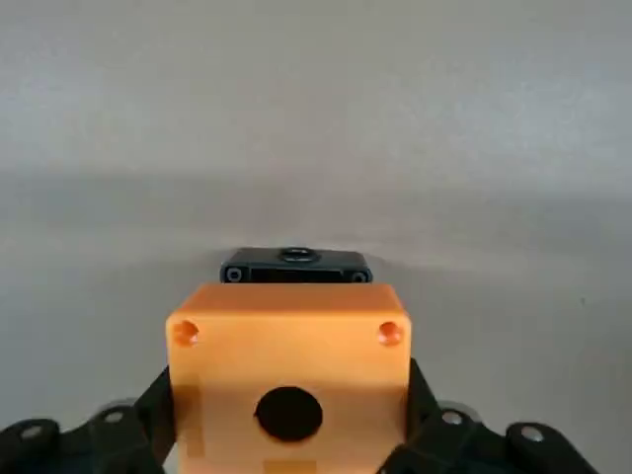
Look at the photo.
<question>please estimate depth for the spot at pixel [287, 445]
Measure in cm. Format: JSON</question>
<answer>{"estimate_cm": 12.1}</answer>
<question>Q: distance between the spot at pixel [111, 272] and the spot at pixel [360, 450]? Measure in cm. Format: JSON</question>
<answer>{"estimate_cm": 16.1}</answer>
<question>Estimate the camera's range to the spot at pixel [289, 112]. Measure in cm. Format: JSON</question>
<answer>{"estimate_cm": 19.1}</answer>
